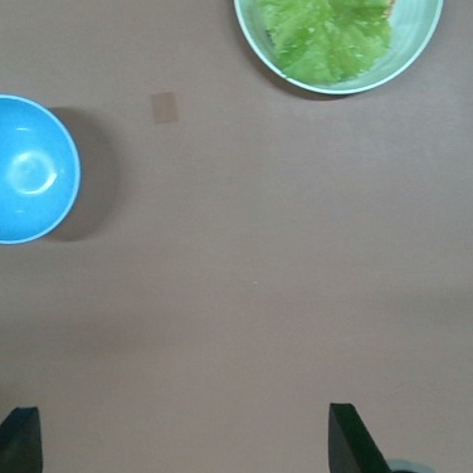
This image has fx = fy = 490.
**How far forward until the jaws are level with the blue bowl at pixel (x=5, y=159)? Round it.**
Estimated 33cm.

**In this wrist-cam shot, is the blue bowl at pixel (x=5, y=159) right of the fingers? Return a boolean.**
False

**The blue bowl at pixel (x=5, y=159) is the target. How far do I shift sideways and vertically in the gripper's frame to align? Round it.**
It's 20cm to the left and 11cm up.

